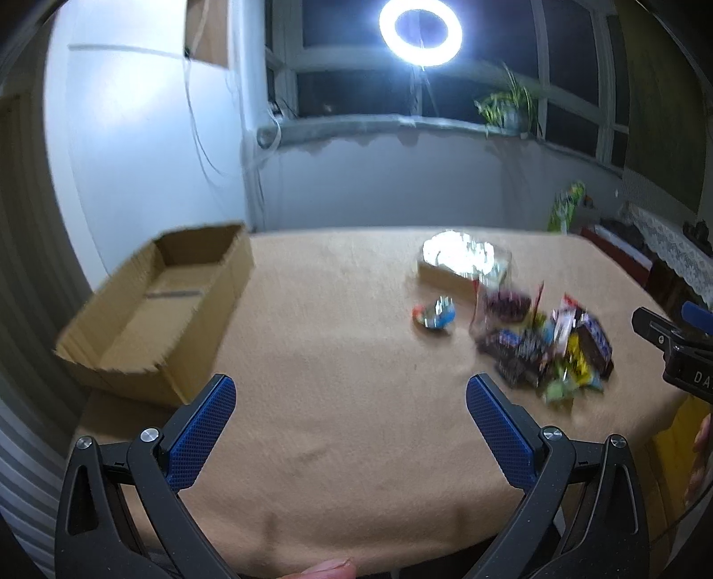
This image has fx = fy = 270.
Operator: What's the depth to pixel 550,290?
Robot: 30.2 centimetres, roughly.
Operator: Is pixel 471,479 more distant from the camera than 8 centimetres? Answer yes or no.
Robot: yes
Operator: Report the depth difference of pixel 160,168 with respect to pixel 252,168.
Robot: Estimated -38.2 centimetres.
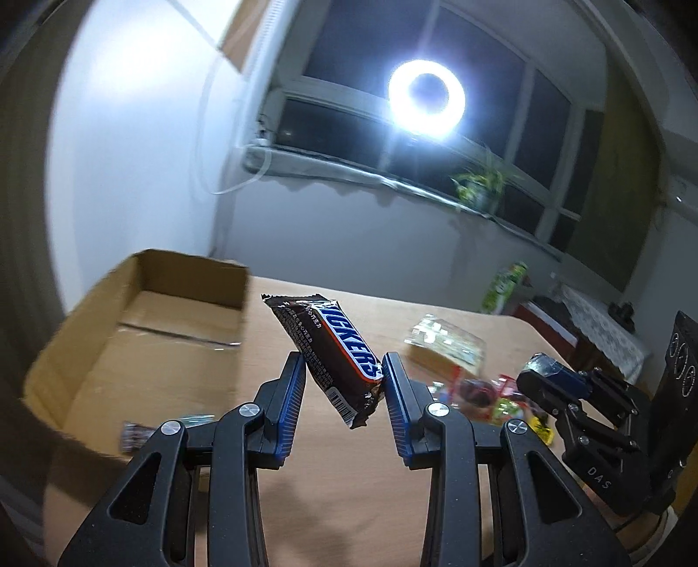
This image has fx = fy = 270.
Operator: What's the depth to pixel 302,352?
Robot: 11.3 centimetres, roughly.
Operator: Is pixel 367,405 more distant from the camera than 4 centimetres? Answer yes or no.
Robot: yes
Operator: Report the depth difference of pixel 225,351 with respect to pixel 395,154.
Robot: Estimated -117.7 centimetres.
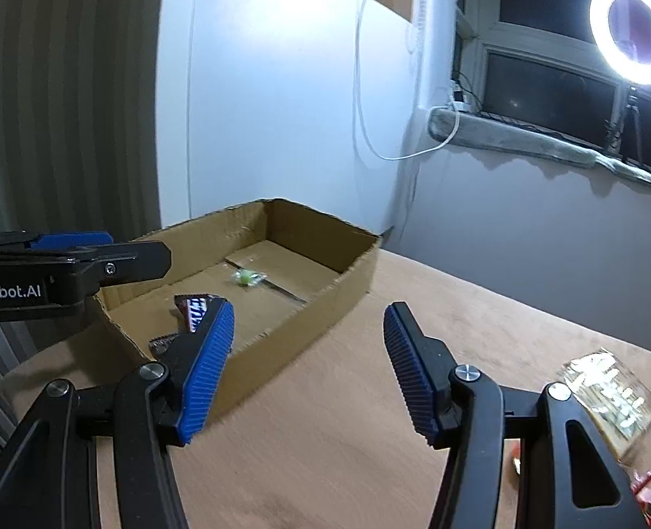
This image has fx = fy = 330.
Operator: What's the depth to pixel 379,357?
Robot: 28.0 centimetres, roughly.
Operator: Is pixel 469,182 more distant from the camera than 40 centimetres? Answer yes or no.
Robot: yes
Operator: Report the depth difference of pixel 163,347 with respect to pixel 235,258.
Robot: Estimated -14.4 centimetres.
